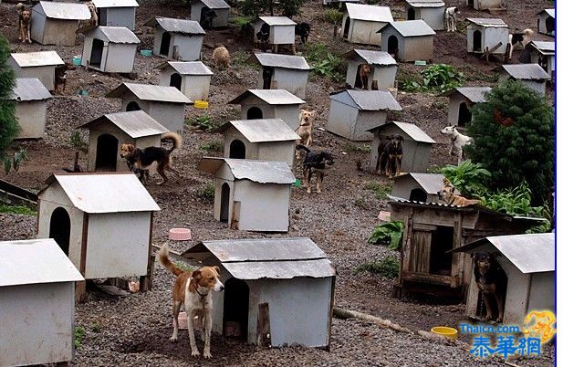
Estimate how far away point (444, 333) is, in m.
18.250
